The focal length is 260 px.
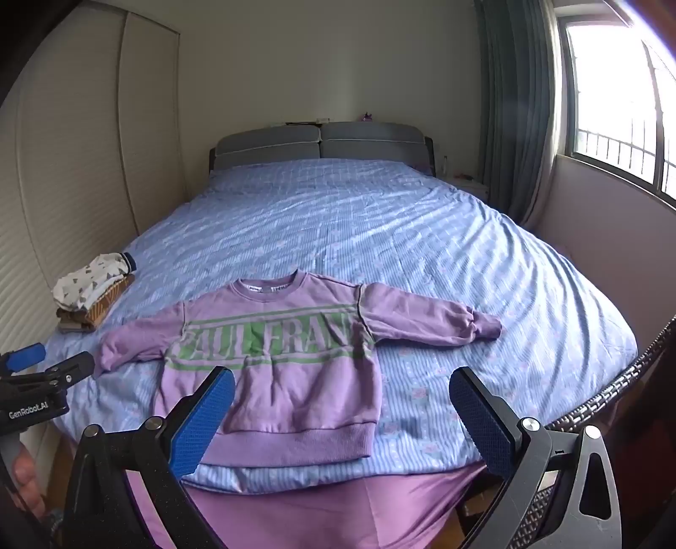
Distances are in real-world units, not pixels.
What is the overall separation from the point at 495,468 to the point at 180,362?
46.1cm

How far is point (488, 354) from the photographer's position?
401 mm

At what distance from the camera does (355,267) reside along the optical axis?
0.610m

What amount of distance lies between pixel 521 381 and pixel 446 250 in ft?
1.394

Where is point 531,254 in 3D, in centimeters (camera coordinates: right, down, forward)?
(59.2, -11.2, 65.4)

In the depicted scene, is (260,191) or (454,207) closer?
(454,207)

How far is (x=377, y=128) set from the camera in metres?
1.849

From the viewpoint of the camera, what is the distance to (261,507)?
227 millimetres

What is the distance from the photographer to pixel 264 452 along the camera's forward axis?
28.2 cm

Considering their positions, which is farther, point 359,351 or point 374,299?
point 374,299

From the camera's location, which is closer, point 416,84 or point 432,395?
point 432,395

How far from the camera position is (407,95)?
5.999 ft

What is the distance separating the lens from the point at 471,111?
1847 millimetres

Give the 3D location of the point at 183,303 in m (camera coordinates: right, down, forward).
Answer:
(-0.345, 0.028, 0.493)

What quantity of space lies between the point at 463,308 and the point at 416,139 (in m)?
1.950

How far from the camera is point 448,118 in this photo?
1.921m

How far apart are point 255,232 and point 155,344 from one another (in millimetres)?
496

